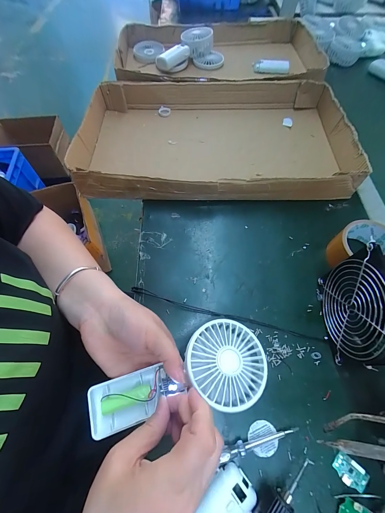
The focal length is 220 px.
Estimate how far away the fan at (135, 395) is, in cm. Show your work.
Edge pixels: (88, 396), (267, 359)
Actual size ≈ 19.4 cm
Apparent size = sqrt((267 - 88)^2 + (396 - 359)^2) = 183 px
Depth = focal length * actual size / apparent size = 220 * 19.4 / 183 = 23.3 cm
